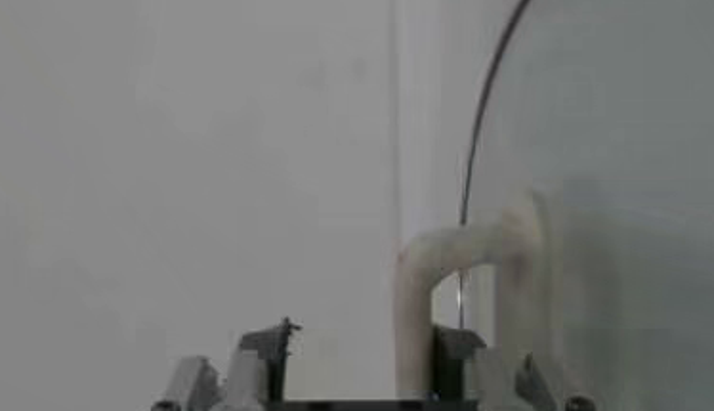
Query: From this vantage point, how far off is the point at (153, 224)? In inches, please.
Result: 20.0 in
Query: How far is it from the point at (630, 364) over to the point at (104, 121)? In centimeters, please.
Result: 42.7 cm
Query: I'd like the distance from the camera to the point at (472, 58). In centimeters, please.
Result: 34.4 cm
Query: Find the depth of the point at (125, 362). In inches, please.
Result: 20.0 in
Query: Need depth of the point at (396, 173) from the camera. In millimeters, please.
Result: 548 mm
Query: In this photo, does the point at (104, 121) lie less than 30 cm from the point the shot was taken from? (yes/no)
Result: no
